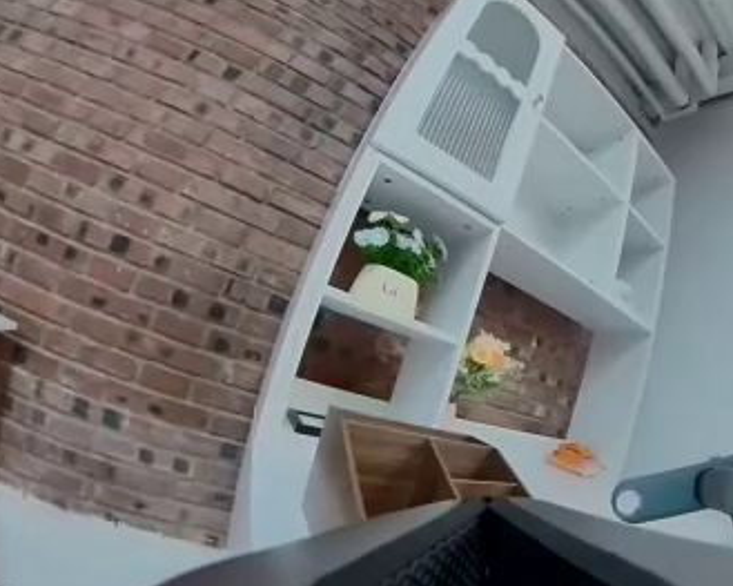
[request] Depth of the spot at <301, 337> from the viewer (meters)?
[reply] 0.526 meters, roughly.
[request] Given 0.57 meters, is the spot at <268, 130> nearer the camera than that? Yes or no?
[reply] No.
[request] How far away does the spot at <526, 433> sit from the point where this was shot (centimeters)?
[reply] I'd say 92.7 centimeters.
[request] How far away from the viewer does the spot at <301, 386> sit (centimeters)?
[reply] It's roughly 74.6 centimeters from the lens.
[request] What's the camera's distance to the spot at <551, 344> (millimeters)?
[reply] The depth is 1074 millimeters.
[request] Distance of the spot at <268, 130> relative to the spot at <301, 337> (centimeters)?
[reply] The distance is about 57.9 centimeters.
